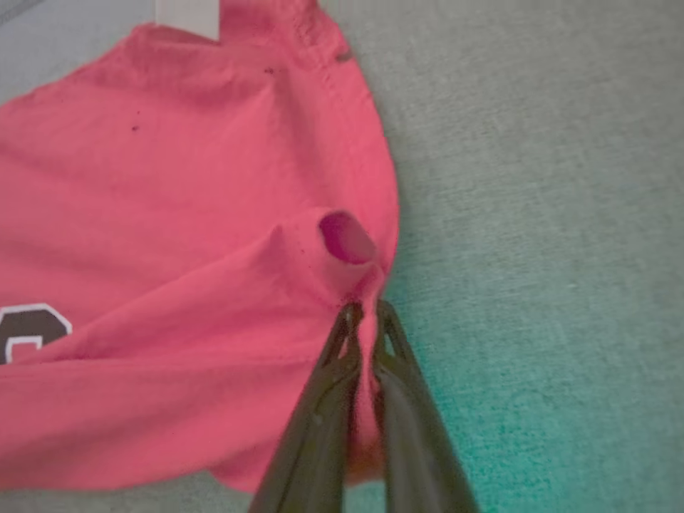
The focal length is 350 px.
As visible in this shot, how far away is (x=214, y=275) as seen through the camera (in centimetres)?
11.6

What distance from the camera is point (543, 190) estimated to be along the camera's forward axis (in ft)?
0.389

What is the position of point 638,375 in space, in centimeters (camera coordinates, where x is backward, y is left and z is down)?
(-9.4, -8.7, 3.5)

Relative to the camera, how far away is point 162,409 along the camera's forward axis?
0.376 feet

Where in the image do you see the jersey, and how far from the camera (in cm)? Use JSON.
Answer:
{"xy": [120, 214], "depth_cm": 15.2}

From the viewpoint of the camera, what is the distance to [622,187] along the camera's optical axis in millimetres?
112

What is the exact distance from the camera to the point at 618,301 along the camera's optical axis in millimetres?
101

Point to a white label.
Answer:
(187,15)

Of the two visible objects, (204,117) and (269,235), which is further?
(204,117)

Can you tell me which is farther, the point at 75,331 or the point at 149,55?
the point at 149,55

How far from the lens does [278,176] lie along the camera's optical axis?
0.451ft

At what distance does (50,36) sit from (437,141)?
0.290 meters

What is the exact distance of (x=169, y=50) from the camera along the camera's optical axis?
0.168m

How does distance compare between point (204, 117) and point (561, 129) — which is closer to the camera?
point (561, 129)

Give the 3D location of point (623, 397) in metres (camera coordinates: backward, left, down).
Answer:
(-0.094, -0.082, 0.041)

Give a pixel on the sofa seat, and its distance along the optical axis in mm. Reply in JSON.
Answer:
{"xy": [582, 214], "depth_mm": 112}

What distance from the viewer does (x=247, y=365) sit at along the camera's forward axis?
0.112 meters

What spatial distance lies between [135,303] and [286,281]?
0.055m

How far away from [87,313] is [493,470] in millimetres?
156

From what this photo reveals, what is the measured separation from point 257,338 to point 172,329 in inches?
1.20
